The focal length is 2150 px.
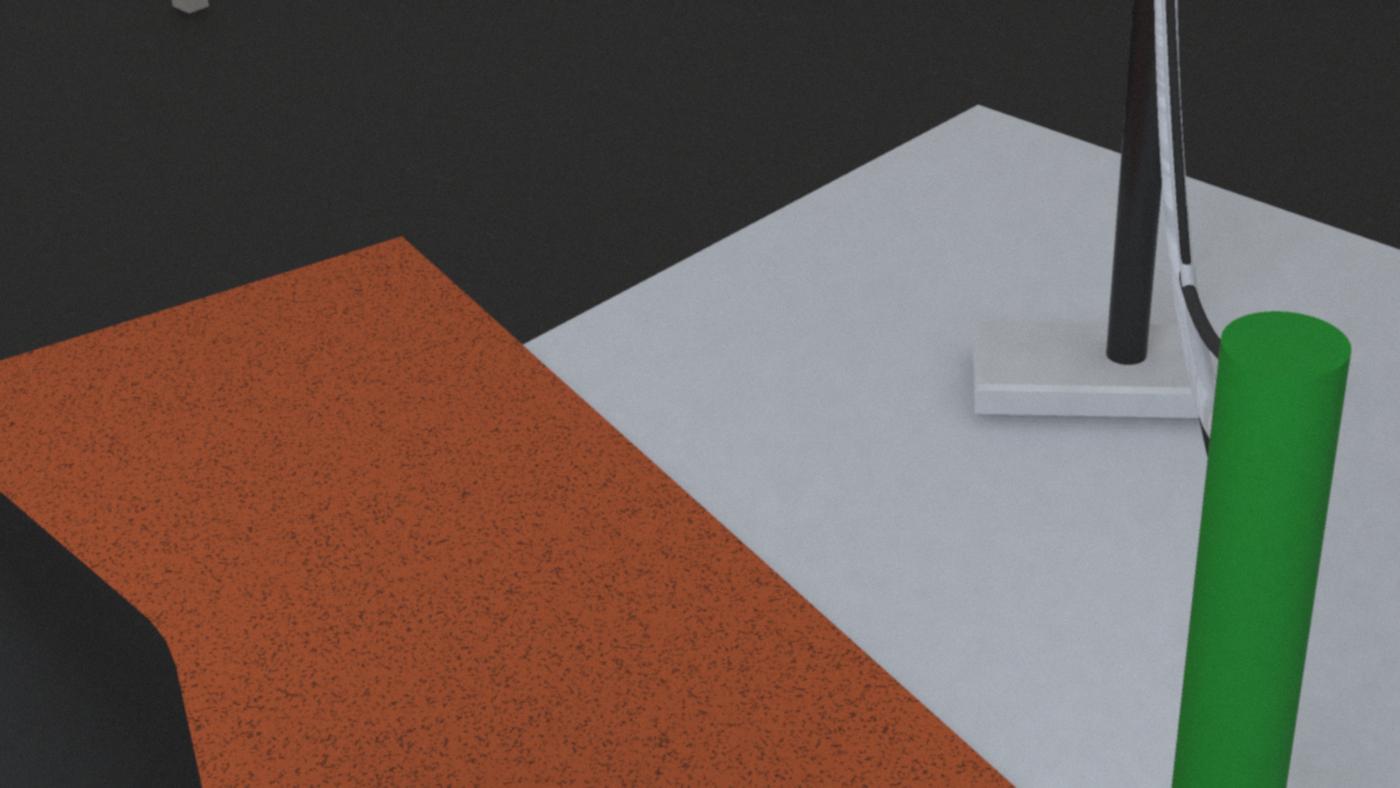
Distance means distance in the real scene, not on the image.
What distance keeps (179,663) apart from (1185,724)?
1.193 feet

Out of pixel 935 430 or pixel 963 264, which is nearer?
pixel 935 430

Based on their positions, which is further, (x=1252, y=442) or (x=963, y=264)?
(x=963, y=264)

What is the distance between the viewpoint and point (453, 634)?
762 mm

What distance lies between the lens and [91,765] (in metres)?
0.356

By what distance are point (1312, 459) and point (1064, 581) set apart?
0.277 metres

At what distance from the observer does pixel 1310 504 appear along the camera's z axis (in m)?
0.514

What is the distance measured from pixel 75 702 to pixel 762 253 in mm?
660

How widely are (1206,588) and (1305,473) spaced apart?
45mm

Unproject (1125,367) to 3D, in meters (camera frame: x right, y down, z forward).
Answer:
(0.171, -0.011, 0.867)

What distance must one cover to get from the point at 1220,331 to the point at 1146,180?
96mm

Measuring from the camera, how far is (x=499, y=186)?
7.890 ft

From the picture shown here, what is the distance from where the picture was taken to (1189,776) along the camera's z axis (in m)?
0.569

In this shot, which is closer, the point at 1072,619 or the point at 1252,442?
the point at 1252,442

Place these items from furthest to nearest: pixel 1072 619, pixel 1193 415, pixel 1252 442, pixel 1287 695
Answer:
pixel 1193 415
pixel 1072 619
pixel 1287 695
pixel 1252 442

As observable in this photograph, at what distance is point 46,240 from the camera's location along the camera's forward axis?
2335 millimetres

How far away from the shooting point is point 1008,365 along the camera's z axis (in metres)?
0.872

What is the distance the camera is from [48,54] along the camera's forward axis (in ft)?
9.075

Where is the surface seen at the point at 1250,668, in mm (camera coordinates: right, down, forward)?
(138, 69, 540)

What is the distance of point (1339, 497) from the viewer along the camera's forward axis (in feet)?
2.675

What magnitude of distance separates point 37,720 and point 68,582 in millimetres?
26

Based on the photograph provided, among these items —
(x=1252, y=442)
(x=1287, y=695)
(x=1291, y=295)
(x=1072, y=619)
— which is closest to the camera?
(x=1252, y=442)

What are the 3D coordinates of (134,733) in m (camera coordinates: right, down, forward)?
(-0.096, 0.058, 0.365)
